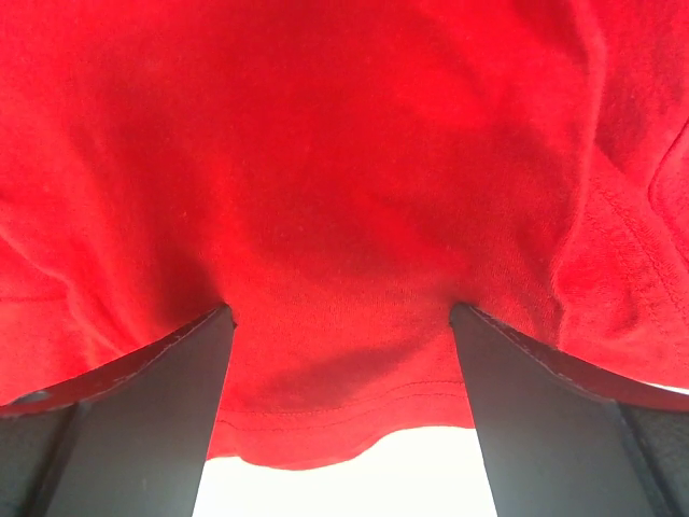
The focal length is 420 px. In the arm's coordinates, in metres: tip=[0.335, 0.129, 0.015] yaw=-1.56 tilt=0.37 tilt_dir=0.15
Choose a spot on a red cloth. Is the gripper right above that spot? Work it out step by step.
Red cloth: pixel (340, 169)
Going straight down, the gripper lands at: (341, 313)
Offset right in the picture: about 0.001 m
Offset up in the picture: about 0.054 m
Picture right, in the arm's axes = (cos(yaw), sin(yaw)) = (cos(-1.56), sin(-1.56)) = (0.011, -1.000)
Picture up, in the arm's axes = (-sin(yaw), cos(yaw)) = (1.000, 0.011)
Move = offset right * picture right + offset up * picture up = 0.001 * (0.011, -1.000) + 0.054 * (1.000, 0.011) = (0.054, 0.000) m
New position = tip + move = (0.335, 0.129) + (0.054, 0.000) = (0.389, 0.129) m
Distance to move = sqrt(0.054^2 + 0.000^2) = 0.054 m
Lined up (within 0.02 m)? 0.054 >= 0.02, so no
